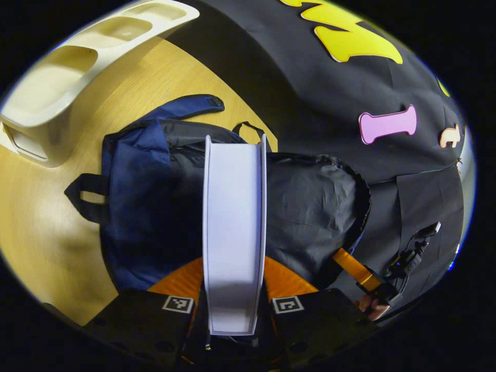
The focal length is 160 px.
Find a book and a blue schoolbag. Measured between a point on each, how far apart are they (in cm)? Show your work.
Book: pixel (233, 217), depth ~ 9.5 cm
Blue schoolbag: pixel (140, 197), depth ~ 18.7 cm
Gap across the image ~ 12.4 cm
Depth gap = 18.7 - 9.5 = 9.2 cm
Distance = sqrt(gap across the image**2 + depth gap**2) = sqrt(12.4**2 + 9.2**2) = 15.4 cm
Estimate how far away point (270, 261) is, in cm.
12.4
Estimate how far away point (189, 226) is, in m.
0.233
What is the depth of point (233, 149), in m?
0.099
